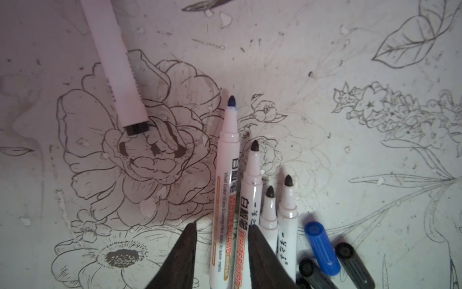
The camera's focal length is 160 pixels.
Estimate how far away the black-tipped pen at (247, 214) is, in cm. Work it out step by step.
Real size ≈ 1.3 cm
Edges: (239, 214), (259, 216)
Size in the image = √((259 − 239)² + (216 − 214)²) = 20 px
Distance from the camera = focal length × real size ÷ size in the image = 160 × 1.3 ÷ 20 = 10.4 cm
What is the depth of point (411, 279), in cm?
13.7
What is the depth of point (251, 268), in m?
0.085
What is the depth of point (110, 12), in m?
0.081
